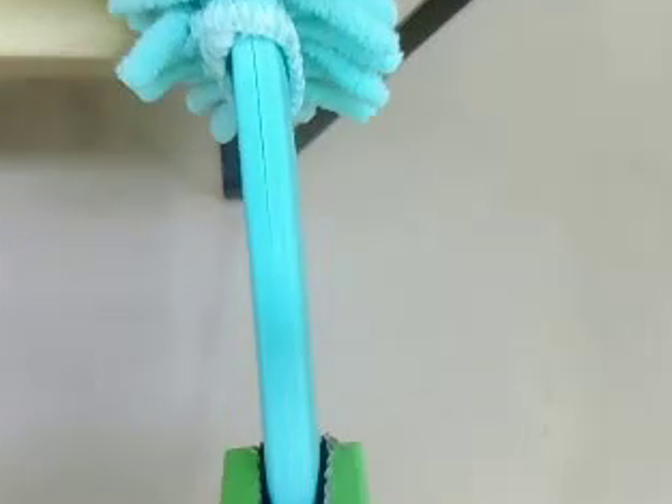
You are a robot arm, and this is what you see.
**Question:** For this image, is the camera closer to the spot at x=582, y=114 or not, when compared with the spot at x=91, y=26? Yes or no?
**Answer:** no

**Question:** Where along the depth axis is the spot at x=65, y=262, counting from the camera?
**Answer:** That's 34.6 cm.

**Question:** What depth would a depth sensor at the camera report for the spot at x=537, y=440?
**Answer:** 42.9 cm from the camera.

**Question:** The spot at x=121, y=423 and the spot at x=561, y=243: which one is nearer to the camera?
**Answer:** the spot at x=121, y=423

